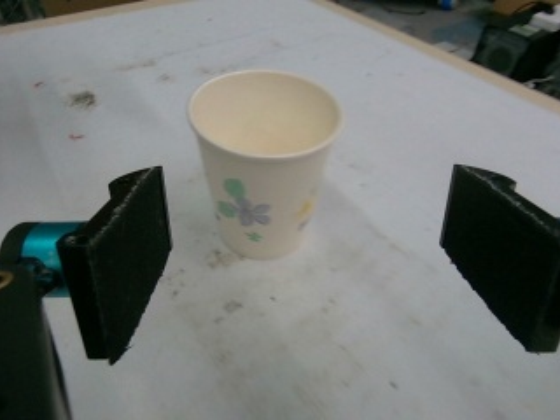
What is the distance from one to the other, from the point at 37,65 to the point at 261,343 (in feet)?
1.14

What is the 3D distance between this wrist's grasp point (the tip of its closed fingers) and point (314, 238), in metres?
0.11

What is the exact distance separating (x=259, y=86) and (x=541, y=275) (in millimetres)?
160

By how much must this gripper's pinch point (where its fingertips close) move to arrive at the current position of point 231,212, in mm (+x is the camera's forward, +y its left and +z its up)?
(74, 31, 5)

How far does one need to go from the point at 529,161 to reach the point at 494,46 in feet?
4.30

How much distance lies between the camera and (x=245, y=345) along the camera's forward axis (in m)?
0.18

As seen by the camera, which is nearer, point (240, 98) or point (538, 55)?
point (240, 98)

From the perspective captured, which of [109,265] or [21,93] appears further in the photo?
[21,93]

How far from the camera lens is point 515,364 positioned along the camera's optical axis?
0.18m

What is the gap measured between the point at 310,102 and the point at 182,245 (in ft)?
0.35

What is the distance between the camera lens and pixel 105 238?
0.233ft

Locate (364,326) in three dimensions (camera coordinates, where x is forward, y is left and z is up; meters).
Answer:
(0.188, -0.042, -0.057)

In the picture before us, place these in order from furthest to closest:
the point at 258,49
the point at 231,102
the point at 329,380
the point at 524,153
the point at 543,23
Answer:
the point at 543,23 > the point at 258,49 > the point at 524,153 > the point at 231,102 > the point at 329,380

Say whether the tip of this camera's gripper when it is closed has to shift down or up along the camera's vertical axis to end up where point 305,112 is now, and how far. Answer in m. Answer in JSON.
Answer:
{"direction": "up", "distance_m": 0.057}

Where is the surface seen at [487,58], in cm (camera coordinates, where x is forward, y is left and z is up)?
(137.7, -75.2, 55.0)

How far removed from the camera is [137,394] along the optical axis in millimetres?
160

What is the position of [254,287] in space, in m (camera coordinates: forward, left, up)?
(0.201, 0.013, -0.041)

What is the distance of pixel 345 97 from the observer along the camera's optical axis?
1.131 ft

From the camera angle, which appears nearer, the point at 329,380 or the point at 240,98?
the point at 329,380

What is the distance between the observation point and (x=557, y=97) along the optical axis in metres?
1.43

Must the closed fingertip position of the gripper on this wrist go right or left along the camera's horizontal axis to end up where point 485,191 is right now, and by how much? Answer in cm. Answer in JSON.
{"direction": "right", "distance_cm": 4.0}

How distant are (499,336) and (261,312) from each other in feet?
0.39

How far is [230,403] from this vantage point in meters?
0.16

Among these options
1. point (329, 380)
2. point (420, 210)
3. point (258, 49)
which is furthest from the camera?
point (258, 49)

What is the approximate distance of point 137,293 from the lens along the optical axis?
0.276 ft

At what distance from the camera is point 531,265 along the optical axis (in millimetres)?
75

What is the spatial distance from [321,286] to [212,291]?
0.06m
